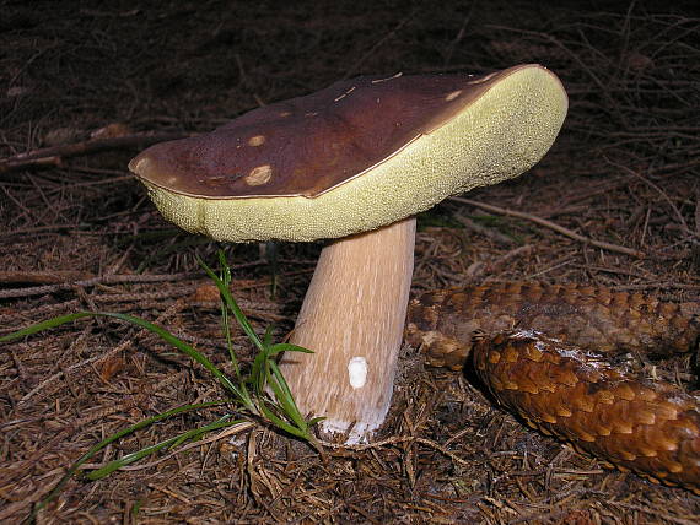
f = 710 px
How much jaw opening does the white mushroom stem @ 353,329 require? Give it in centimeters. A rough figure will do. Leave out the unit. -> 4
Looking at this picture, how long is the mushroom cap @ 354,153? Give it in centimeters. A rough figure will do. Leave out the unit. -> 13
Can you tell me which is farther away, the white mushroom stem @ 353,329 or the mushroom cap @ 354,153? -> white mushroom stem
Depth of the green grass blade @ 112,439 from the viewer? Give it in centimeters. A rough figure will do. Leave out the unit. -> 22
